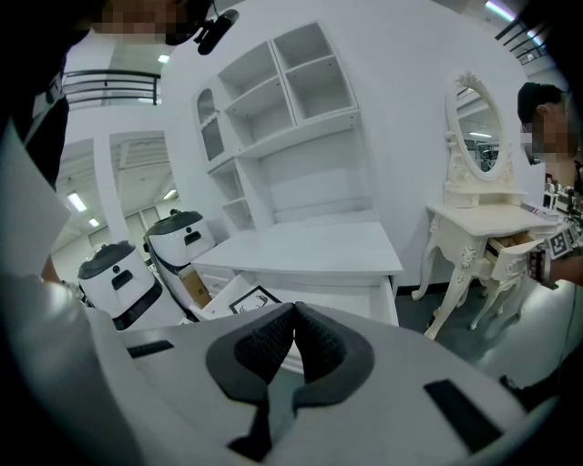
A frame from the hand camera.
Query: Of the spot at pixel (384, 296) and the spot at pixel (217, 196), which is a longer way from the camera?
Result: spot at pixel (217, 196)
Query: Distance, the spot at pixel (409, 159) to the drawer located at (387, 299)? (in inches) Leave out the unit.
Result: 32.8
Query: Which one is more distant from the lens: the spot at pixel (291, 136) or the drawer located at (387, 299)?
Result: spot at pixel (291, 136)
